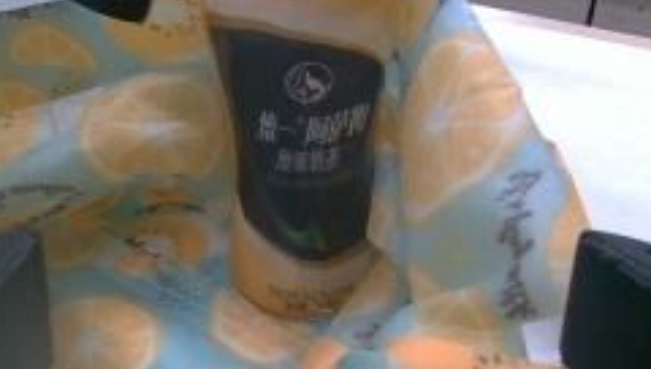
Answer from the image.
Please tell me the depth of the spot at (177,278) as seen from the camera. The spot at (177,278) sits about 23.5cm away.
Quick sanity check: the bottle at pixel (305,123) more than 10cm out from the camera? (yes/no) yes
is the spot at (340,240) behind the spot at (573,4) depth-wise
(yes/no) no
What is the Euclidean distance between the spot at (177,278) and the bottle at pixel (305,123)? Around 9.7cm.
Is the spot at (245,242) more remote from the camera than the spot at (600,25)? (yes/no) no
